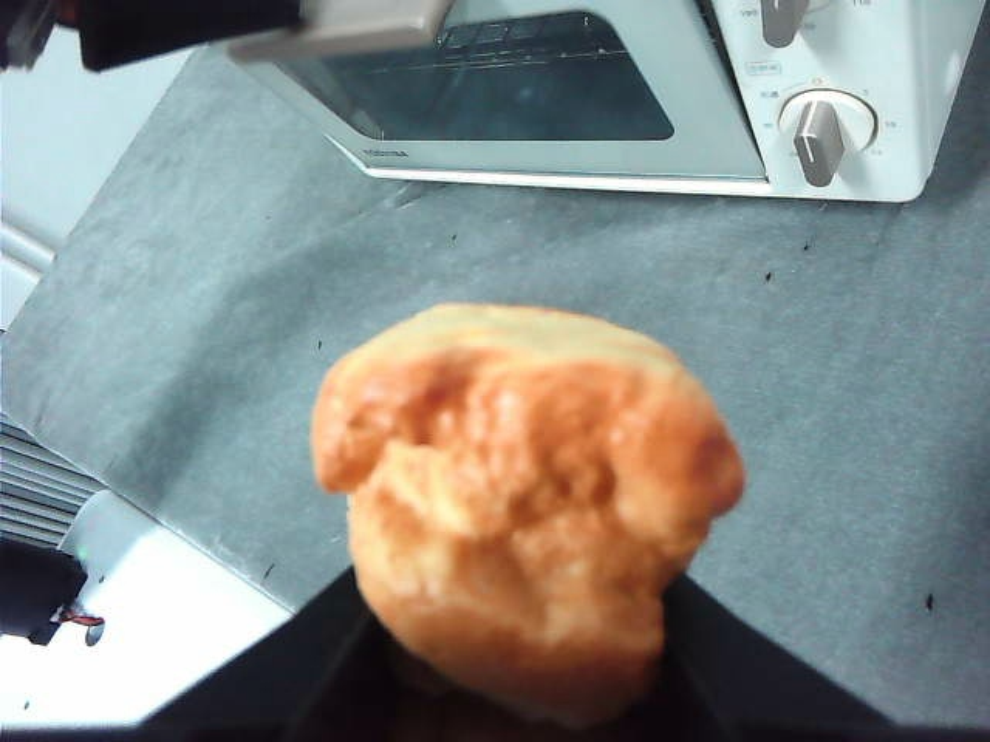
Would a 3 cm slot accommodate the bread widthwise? No
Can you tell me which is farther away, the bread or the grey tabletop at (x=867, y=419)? The grey tabletop
